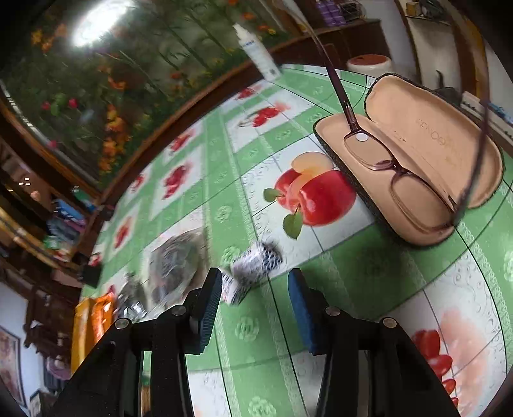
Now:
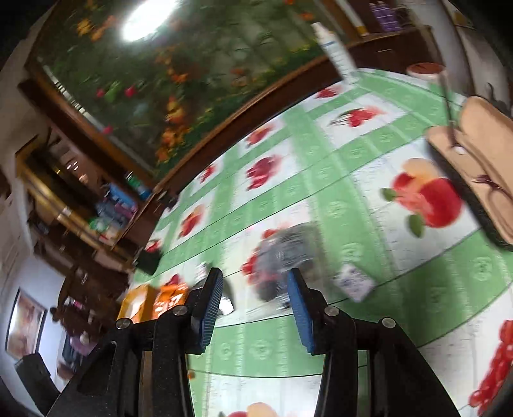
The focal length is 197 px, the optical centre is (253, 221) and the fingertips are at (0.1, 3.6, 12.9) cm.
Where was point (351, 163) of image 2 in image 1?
[245, 165]
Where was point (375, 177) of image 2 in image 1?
[263, 177]
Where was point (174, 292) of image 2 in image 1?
[105, 301]
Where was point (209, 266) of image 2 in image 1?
[131, 275]
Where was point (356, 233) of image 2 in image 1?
[235, 237]
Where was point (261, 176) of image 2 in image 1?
[174, 185]
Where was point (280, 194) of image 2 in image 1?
[184, 202]
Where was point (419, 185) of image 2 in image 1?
[305, 181]
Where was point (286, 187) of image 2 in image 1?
[189, 194]
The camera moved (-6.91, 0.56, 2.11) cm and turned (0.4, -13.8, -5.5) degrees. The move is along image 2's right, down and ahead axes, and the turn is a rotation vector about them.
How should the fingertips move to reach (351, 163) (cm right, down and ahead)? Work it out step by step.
Same point in image 1: (245, 165)
Lens distortion: too large to triangulate
Depth by eye ≈ 21.7 cm
Right of the camera ≈ 12.3 cm
Down from the camera ≈ -7.2 cm
Offset = (right, down, depth) - fingertips = (12.3, -7.2, 21.7) - (0.1, 3.6, 12.9) = (12.2, -10.8, 8.8) cm
Between the fingers? no
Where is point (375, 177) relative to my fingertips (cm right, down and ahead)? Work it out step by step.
Same point in image 1: (263, 177)
Lens distortion: too large to triangulate
Depth by eye ≈ 18.2 cm
Right of the camera ≈ 13.4 cm
Down from the camera ≈ -4.8 cm
Offset = (right, down, depth) - fingertips = (13.4, -4.8, 18.2) - (0.1, 3.6, 12.9) = (13.3, -8.4, 5.3) cm
Between the fingers? no
